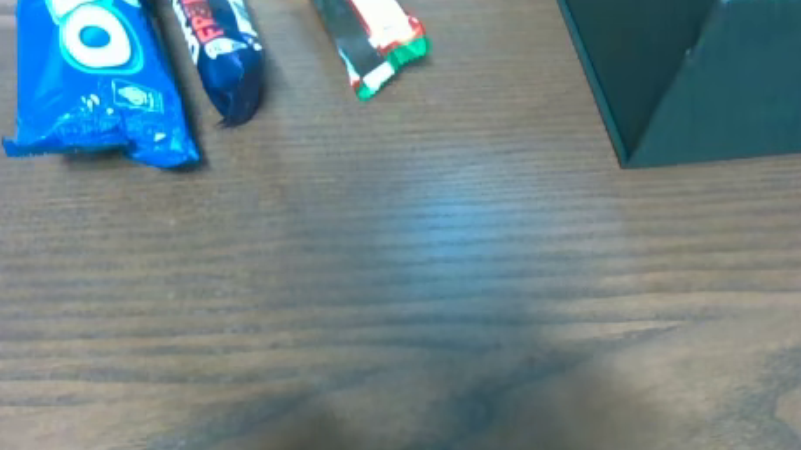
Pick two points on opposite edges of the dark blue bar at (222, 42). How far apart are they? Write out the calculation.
Physical size ≈ 2.7 cm
Opposite edges: (190, 55), (255, 30)
Size in pixels = sqrt((255 - 190)^2 + (55 - 30)^2) = 70 px
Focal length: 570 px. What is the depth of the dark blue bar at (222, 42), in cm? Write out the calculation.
Depth = focal length * physical size / size in pixels = 570 * 2.7 / 70 = 22.0 cm
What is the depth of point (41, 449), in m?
0.169
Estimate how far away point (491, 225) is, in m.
0.214
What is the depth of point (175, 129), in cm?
20.4
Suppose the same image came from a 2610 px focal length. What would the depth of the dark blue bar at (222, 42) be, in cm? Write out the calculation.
Depth = focal length * physical size / size in pixels = 2610 * 2.7 / 70 = 100.7 cm
